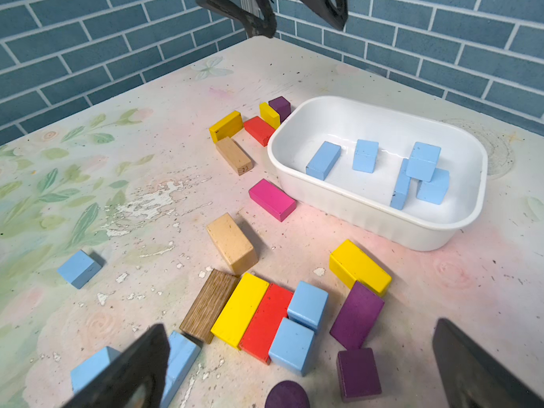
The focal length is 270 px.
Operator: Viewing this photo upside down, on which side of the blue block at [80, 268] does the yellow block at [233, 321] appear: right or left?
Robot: Left
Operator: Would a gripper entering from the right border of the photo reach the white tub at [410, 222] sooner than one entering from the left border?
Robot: Yes
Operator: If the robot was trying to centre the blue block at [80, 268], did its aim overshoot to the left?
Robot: No
